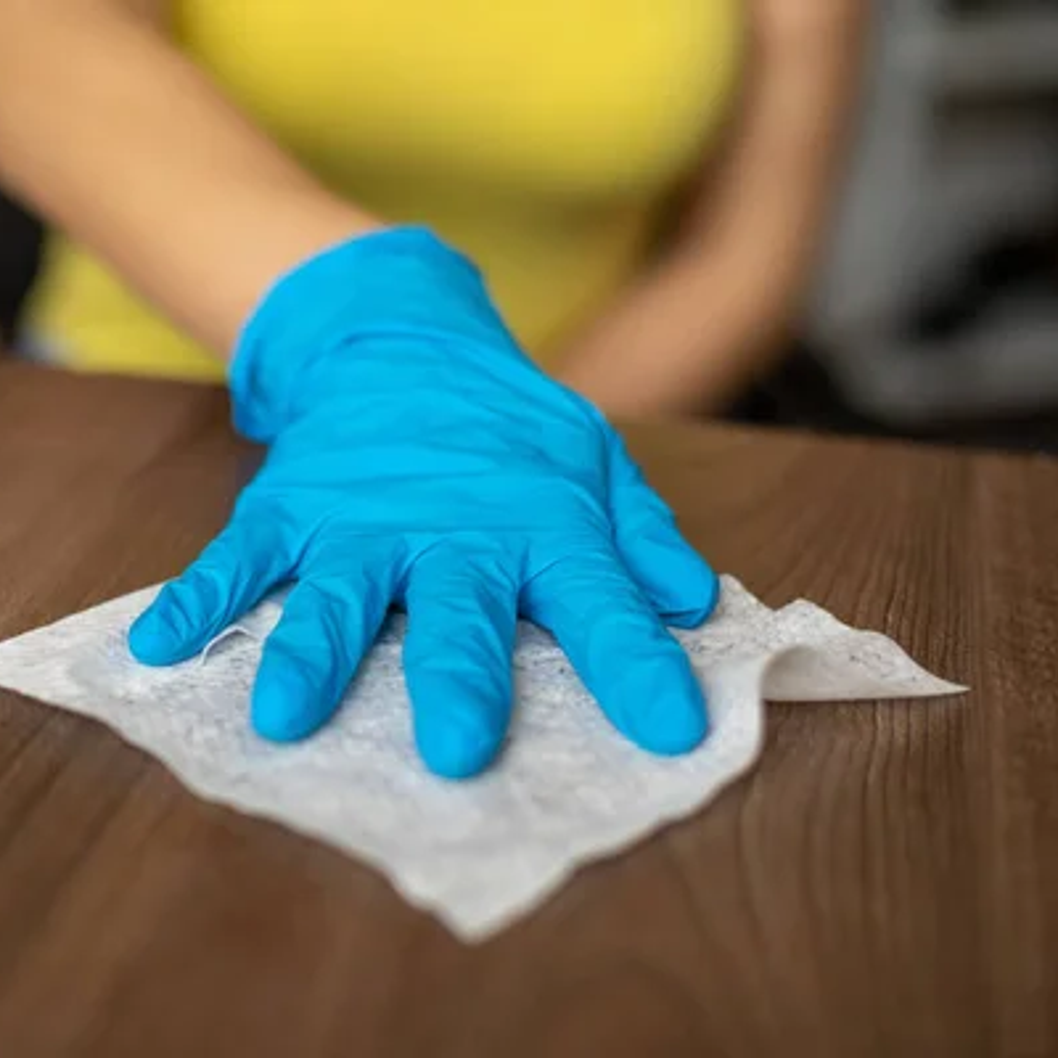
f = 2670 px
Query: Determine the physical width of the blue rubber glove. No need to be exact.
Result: 118 mm
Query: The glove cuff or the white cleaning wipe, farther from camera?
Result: the glove cuff
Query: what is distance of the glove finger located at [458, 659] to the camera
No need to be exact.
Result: 624 mm
